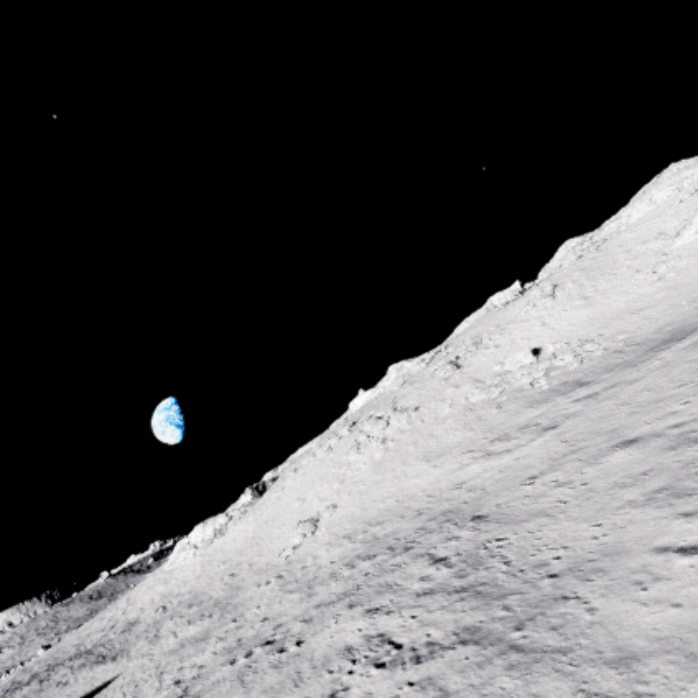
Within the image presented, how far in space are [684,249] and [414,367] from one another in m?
28.5

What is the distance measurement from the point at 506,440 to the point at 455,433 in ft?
23.7

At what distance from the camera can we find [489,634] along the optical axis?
1331 centimetres

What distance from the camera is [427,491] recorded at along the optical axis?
103 feet

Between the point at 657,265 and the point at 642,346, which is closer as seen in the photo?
the point at 642,346

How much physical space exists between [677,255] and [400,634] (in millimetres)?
41701

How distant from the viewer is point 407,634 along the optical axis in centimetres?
1565

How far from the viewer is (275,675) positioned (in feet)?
60.9

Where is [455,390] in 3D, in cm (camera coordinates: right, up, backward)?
(928, -375, -4499)

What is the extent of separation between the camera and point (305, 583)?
2902 centimetres

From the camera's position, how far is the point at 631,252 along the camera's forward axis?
50.1 m

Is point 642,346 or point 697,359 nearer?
point 697,359

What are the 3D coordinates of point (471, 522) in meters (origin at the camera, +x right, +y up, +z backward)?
(5.14, -7.27, -21.35)

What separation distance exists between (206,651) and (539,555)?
21.0 metres

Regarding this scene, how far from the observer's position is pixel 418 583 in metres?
18.9

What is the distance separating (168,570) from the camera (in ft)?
197

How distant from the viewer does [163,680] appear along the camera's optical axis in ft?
90.7

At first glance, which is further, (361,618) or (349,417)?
(349,417)

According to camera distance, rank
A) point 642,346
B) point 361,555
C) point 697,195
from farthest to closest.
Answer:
point 697,195 → point 642,346 → point 361,555

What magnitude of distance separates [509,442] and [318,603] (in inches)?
546

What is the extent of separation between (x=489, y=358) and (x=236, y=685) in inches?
1366

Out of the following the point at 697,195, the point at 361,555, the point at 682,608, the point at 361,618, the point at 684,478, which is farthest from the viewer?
the point at 697,195

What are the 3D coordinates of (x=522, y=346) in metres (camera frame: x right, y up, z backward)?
(15.41, 0.10, -45.74)
